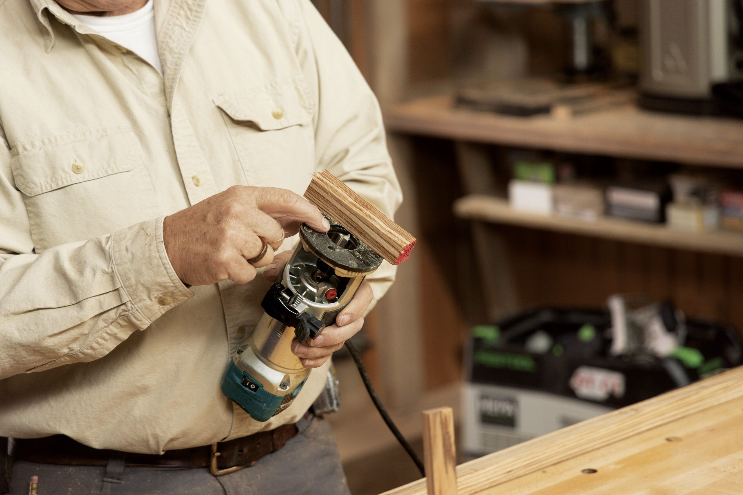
How much jaw opening does the brass belt buckle require?
(A) 9cm
(B) 4cm
-> B
How wide does the hand have to open to take the wooden block at (360, 217)?
-> 3cm.
What would a ruler say the wooden block at (360, 217) is, lengthwise?
(A) 12cm
(B) 5cm
(C) 8cm
-> A
